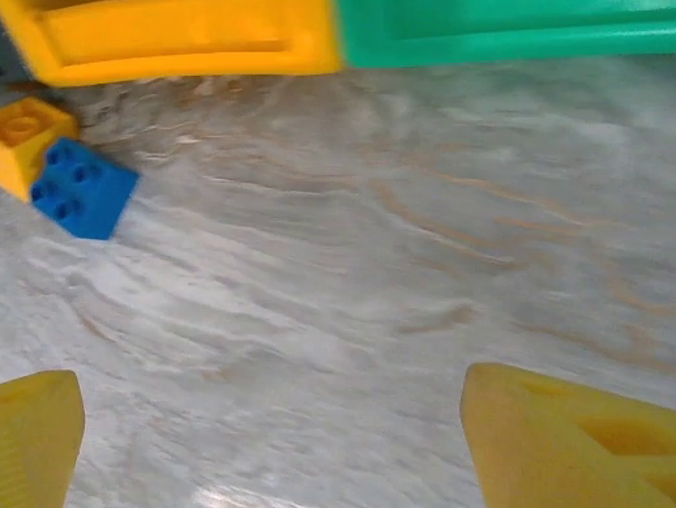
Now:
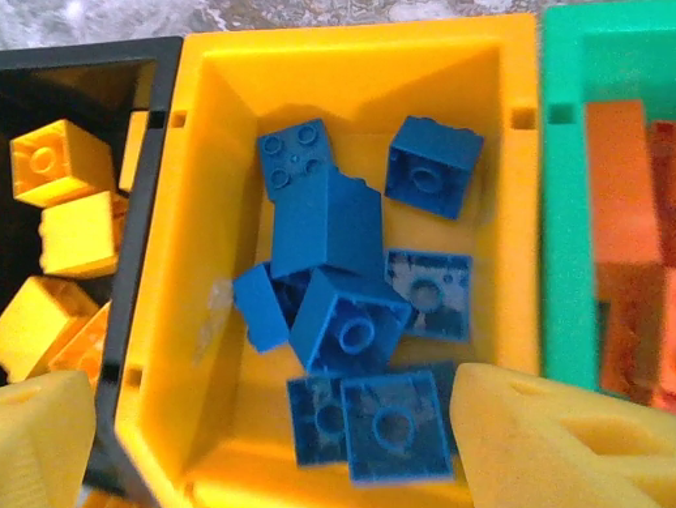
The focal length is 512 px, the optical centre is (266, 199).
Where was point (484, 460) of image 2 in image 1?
on the gripper
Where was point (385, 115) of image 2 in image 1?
out of view
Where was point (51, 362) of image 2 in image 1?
out of view
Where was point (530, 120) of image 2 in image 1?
out of view
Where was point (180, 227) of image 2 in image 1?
out of view
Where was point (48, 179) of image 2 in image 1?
out of view
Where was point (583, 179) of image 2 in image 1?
out of view
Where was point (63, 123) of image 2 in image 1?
out of view
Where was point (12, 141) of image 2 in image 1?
out of view
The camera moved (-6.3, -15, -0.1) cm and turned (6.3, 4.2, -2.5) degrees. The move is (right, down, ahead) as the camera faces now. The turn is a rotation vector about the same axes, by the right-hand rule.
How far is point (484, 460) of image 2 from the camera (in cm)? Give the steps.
Same point in image 1: it moves with the camera, so can't triangulate
Estimated depth ≈ 8.1 cm
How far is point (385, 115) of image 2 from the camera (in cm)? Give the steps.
Same point in image 1: out of view, so can't triangulate
Estimated depth ≈ 21.4 cm
